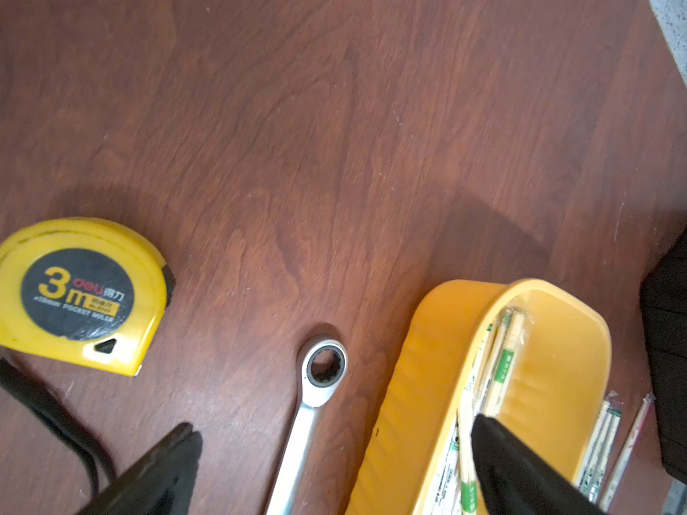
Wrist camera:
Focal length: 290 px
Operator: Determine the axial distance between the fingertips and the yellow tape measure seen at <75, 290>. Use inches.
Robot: Looks like 1.3in.
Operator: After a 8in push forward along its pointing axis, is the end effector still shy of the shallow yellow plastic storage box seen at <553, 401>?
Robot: No.
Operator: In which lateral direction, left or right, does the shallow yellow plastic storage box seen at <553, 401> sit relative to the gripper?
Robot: Confirmed: right.
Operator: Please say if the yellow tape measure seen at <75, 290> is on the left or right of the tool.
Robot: Pretty sure it's left.
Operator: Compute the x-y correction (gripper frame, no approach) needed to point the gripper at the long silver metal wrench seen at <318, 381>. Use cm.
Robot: In the gripper's own frame, pointing the fingers straight at the long silver metal wrench seen at <318, 381> calls for a shift of 1.4cm to the left and 5.6cm down.
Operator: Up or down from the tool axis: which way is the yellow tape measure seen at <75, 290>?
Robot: For pointing at the yellow tape measure seen at <75, 290>, the required vertical shift in the end effector's frame is up.
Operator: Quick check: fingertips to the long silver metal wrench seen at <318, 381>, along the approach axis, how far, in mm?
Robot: The long silver metal wrench seen at <318, 381>: 67mm.
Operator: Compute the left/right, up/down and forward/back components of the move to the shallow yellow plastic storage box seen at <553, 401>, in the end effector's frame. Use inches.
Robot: It's 7.3in to the right, 5.1in down and 4.4in forward in the gripper's frame.
